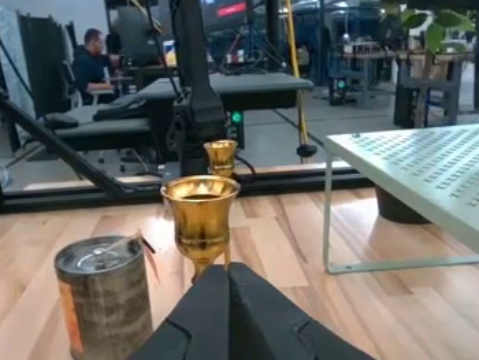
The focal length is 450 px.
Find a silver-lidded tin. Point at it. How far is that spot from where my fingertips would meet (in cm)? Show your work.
Where the fingertips would meet: at (228, 283), depth ≈ 10.9 cm
Silver-lidded tin: at (100, 270), depth ≈ 34.5 cm
Ahead = object depth − fingertip depth = 34.5 − 10.9 = 23.6 cm
Right of the fingertips ≈ -7.6 cm
Down from the fingertips ≈ 3.0 cm
Distance = √(ahead² + right² + down²) = √(23.6² + (-7.6)² + 3.0²) = 25.0 cm
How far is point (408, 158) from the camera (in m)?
0.353
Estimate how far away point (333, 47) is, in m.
5.190
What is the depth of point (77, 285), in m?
0.344
